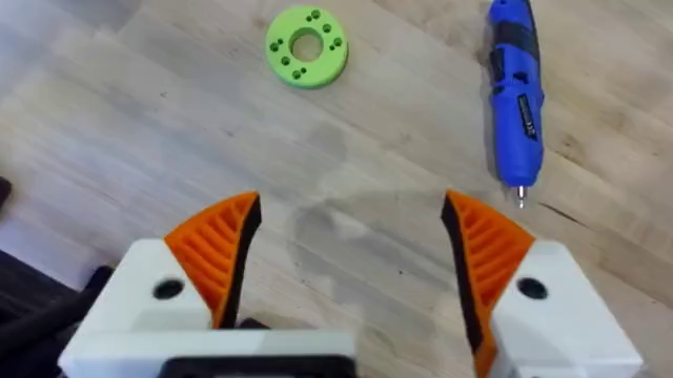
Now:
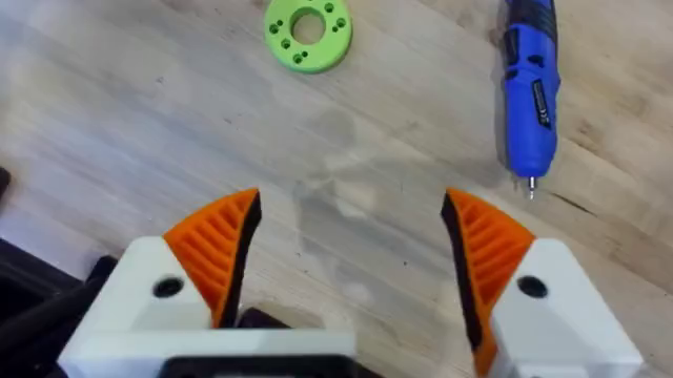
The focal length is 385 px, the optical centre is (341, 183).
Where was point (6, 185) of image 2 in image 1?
[7, 194]
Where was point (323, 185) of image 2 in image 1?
[320, 195]
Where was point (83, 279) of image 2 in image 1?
[79, 289]
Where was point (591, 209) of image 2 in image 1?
[578, 219]
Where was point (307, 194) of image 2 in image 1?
[304, 204]
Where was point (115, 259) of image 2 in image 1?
[113, 266]
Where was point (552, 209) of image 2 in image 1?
[541, 219]
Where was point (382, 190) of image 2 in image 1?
[377, 200]
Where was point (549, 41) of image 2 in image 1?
[532, 59]
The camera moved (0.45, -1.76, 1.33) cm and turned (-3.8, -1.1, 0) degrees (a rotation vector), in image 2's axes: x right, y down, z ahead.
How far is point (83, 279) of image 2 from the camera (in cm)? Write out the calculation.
Match in image 1: (79, 289)
Lens distortion: small
With the camera's turn undone = (79, 289) rotated by (3.8, 1.1, 0) degrees = (94, 261)
Disparity in y = 261 - 279 = -18 px
Pixels from centre = 261 - 183 = 78 px
Depth = (focal length × move down - pixels from centre × move ahead) / disparity = (385 × (-1.76) - 78 × 1.33) / (-18) = (-677.6 - 103.74) / (-18) = -781.34 / (-18) = 43.4 cm
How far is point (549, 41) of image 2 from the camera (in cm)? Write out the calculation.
Match in image 1: (532, 59)
Lens distortion: small
With the camera's turn undone = (532, 59) rotated by (3.8, 1.1, 0) degrees = (546, 29)
Disparity in y = 29 - 41 = -12 px
Pixels from centre = 29 - 183 = -154 px
Depth = (focal length × move down - pixels from centre × move ahead) / disparity = (385 × (-1.76) - (-154) × 1.33) / (-12) = (-677.6 - (-204.82)) / (-12) = -472.78 / (-12) = 39.4 cm
